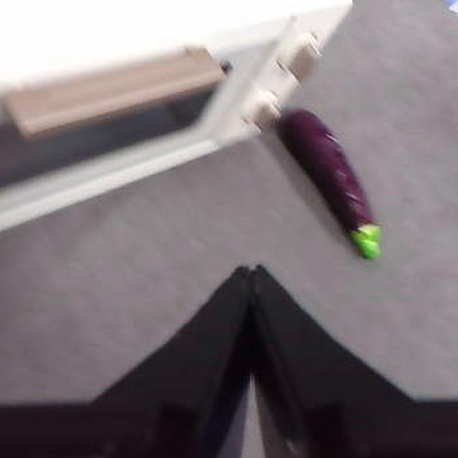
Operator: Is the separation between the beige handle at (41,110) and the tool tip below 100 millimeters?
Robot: No.
